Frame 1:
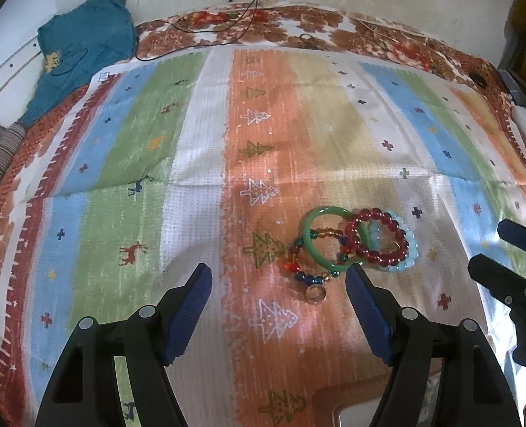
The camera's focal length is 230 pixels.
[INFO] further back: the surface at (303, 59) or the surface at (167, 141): The surface at (303, 59)
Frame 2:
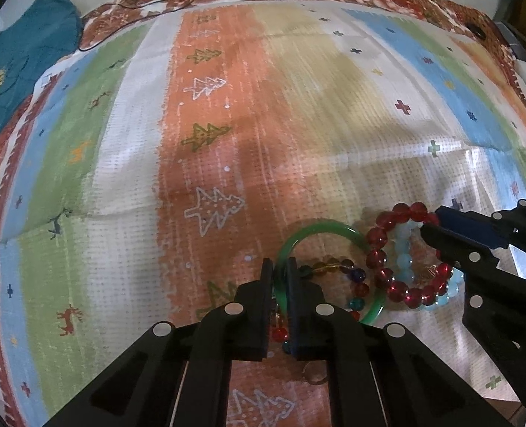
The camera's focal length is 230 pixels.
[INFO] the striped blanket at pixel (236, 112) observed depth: 7.2 inches
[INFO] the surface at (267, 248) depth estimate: 5.6 inches
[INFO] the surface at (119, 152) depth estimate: 6.7 inches
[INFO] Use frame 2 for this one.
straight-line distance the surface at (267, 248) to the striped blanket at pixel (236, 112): 4.6 inches
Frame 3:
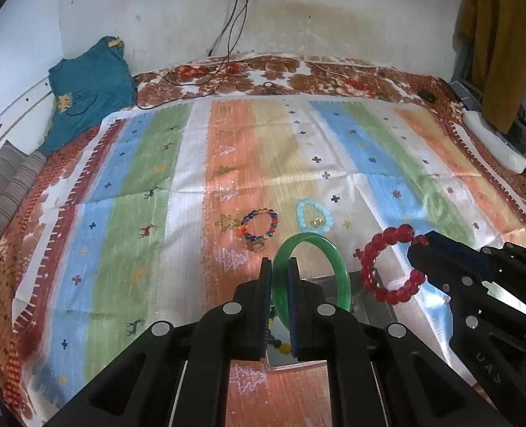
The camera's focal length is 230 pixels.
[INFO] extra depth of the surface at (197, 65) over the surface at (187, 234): 18.6 inches
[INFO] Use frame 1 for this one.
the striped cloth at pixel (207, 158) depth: 10.7 inches
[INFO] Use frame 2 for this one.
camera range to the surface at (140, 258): 5.4 inches
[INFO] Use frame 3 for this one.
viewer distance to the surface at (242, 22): 28.2 inches
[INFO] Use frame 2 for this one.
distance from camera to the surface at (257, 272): 5.3 inches
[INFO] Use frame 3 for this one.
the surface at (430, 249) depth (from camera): 4.3 inches
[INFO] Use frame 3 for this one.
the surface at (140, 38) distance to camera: 27.1 inches
